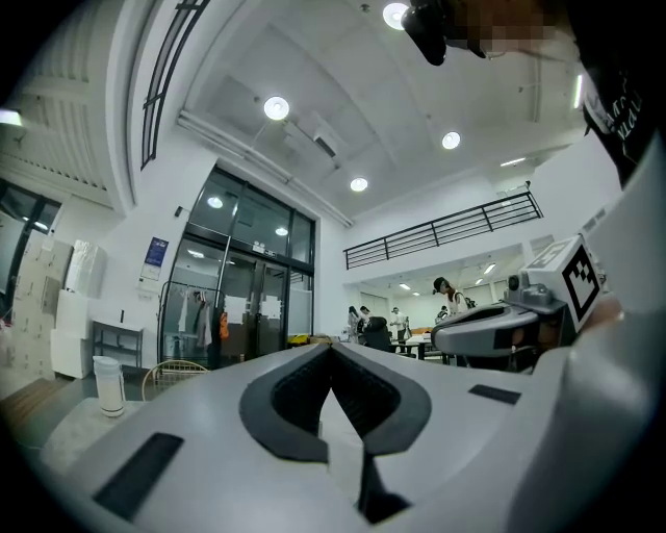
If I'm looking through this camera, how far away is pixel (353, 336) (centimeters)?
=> ~416 centimetres.
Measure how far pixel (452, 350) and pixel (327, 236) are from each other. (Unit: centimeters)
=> ~518 centimetres.
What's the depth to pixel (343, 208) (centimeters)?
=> ~615 centimetres.
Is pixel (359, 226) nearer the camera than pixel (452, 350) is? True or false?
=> False.
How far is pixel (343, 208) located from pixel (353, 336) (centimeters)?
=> ~478 centimetres.
